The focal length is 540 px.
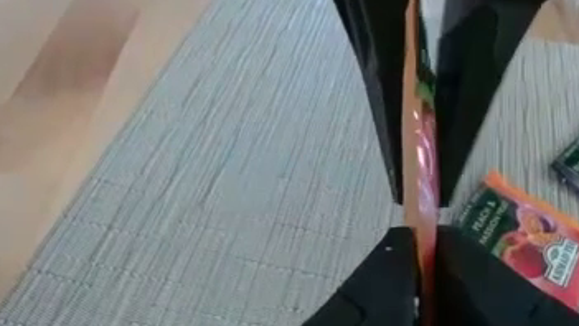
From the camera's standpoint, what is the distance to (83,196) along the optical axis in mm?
283

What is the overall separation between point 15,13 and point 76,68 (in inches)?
2.83

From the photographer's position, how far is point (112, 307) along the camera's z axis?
9.64 inches

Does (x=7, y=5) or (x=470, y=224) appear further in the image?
(x=7, y=5)

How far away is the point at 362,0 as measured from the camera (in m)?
0.133

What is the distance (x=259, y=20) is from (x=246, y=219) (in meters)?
0.173

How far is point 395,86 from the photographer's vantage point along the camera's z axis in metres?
0.136

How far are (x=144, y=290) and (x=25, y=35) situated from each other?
0.672ft

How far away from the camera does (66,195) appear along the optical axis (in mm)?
283

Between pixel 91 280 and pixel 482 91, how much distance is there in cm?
19.5

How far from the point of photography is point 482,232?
0.271 meters

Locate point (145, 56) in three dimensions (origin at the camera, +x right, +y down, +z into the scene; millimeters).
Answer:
(-90, -68, 356)

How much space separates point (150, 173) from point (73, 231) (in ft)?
0.155

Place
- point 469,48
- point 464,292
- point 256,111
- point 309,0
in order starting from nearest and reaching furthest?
point 464,292
point 469,48
point 256,111
point 309,0

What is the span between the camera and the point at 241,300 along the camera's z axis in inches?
9.78

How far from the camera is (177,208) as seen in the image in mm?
280

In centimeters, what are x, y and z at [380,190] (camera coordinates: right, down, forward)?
(5.1, 1.5, 29.4)

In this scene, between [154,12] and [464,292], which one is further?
[154,12]

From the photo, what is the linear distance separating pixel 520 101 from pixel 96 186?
0.879 feet

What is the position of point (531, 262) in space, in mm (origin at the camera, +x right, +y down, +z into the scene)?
(125, 51, 261)

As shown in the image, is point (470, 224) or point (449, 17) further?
point (470, 224)

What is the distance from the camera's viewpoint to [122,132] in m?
0.312

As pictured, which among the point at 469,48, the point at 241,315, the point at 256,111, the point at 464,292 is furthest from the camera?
the point at 256,111
